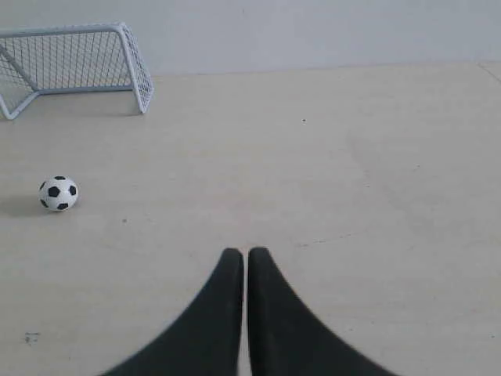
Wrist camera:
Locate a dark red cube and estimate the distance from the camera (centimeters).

This image doesn't seem to have a dark red cube in it.

